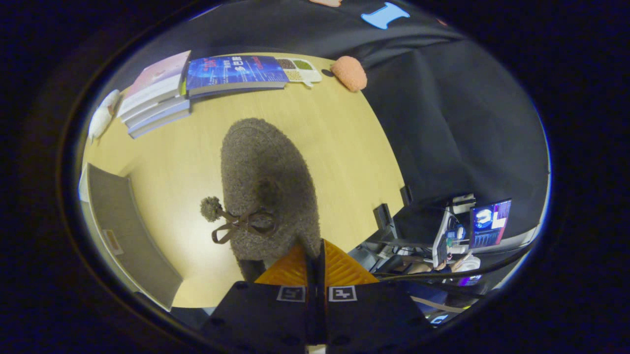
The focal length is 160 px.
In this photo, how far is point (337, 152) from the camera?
404mm

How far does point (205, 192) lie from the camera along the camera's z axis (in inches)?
9.33

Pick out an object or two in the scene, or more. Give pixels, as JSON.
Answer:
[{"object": "grey box", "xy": [130, 236]}, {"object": "fuzzy grey slipper", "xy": [266, 172]}]

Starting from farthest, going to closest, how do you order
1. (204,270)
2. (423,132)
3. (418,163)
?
(418,163)
(423,132)
(204,270)

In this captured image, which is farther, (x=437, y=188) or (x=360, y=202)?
(x=437, y=188)

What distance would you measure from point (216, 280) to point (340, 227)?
30.8 centimetres

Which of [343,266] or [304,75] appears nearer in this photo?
[343,266]

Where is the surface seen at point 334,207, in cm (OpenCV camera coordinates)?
(3.5, 6.4, 36.7)

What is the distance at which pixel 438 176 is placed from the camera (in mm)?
844

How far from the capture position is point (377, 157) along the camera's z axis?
0.487 meters

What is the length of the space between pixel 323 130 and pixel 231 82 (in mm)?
270

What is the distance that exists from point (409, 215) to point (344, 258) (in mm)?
1334

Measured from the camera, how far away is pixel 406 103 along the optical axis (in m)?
0.727

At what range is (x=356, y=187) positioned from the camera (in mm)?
414

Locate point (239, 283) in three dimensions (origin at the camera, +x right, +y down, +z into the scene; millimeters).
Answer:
(-43, 63, 64)

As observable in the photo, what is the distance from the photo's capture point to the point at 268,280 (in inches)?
2.99

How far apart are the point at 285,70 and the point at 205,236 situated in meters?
0.534

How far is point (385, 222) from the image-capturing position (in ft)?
1.438
